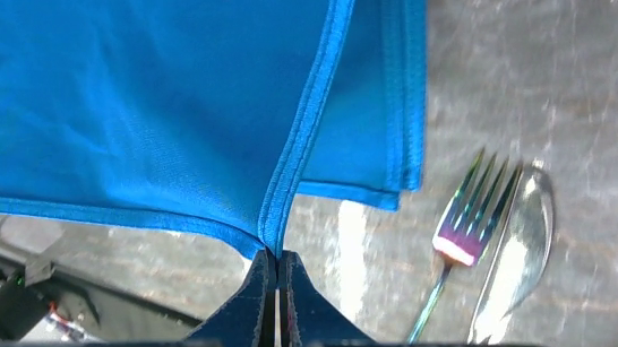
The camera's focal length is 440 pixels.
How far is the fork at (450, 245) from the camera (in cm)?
22.4
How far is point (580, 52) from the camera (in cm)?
15.7
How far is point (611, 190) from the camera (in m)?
0.18
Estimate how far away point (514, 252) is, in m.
0.22
